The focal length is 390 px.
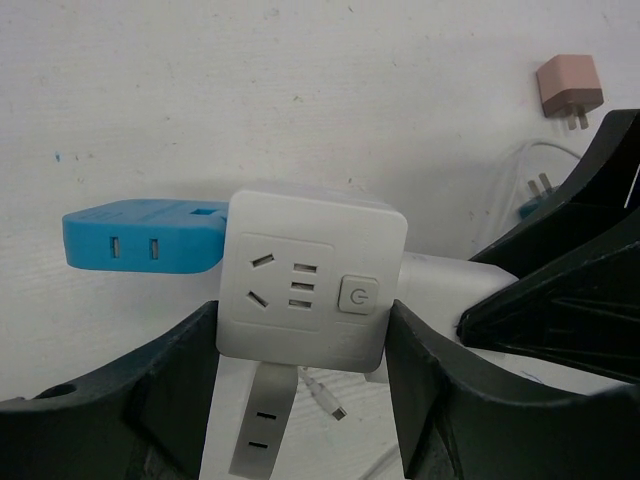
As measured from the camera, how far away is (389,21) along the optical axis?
1.008 feet

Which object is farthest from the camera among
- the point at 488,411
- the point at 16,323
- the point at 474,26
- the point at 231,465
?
the point at 474,26

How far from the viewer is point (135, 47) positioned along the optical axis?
25.6 cm

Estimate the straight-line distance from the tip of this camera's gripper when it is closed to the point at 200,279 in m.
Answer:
0.123

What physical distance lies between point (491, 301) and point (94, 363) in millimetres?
220

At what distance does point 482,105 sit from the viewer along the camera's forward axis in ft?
1.047

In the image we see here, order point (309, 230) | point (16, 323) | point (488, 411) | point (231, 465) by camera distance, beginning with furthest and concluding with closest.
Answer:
point (16, 323), point (231, 465), point (309, 230), point (488, 411)

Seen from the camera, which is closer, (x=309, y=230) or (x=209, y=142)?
(x=309, y=230)

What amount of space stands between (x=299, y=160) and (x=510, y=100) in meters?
0.193

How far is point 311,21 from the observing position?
0.953 ft

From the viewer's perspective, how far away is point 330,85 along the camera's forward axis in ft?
0.943

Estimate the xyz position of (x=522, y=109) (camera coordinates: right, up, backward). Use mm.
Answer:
(167, 114, -329)

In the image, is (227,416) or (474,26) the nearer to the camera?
(227,416)

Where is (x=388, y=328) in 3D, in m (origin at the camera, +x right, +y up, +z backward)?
(0.021, -0.029, -0.133)

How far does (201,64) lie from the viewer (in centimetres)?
26.6

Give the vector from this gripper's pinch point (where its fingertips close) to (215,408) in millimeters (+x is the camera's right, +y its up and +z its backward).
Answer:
(-61, -78, -92)

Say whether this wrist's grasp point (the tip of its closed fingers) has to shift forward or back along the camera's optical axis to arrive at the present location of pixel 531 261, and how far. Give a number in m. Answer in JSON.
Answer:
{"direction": "forward", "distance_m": 0.032}

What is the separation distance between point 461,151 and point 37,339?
0.314 meters

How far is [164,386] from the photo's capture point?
93 millimetres

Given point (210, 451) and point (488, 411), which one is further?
point (210, 451)

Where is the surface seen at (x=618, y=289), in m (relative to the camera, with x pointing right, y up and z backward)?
(0.104, -0.016, -0.137)

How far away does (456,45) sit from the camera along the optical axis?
0.321 m

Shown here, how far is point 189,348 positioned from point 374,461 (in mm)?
203

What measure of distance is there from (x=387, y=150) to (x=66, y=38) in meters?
0.225

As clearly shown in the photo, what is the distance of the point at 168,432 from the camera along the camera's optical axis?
94 millimetres

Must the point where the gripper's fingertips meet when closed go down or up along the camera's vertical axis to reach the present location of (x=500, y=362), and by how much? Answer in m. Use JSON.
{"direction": "down", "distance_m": 0.024}

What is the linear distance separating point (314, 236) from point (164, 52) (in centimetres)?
21.3
